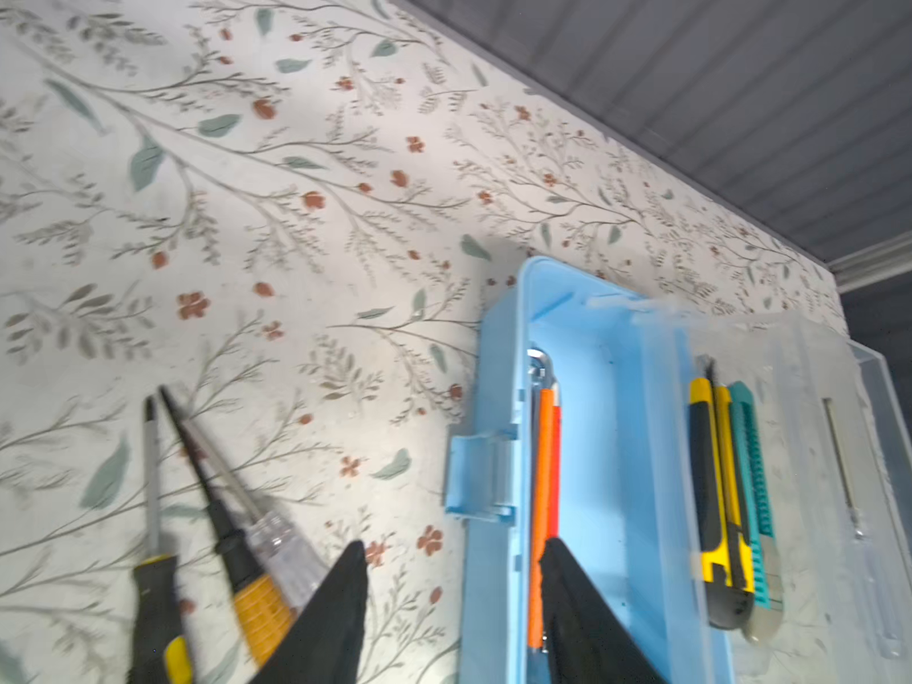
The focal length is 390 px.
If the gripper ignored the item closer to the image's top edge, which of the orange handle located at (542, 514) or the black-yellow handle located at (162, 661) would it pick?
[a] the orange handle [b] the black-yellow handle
[b]
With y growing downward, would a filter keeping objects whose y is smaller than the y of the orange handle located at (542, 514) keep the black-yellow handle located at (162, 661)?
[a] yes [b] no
[b]
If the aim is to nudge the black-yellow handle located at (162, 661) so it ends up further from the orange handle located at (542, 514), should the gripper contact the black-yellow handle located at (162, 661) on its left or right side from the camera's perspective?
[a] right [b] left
[a]
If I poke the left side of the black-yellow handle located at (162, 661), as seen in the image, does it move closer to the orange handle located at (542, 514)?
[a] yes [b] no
[a]
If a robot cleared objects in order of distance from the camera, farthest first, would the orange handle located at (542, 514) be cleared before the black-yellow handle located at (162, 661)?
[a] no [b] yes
[b]
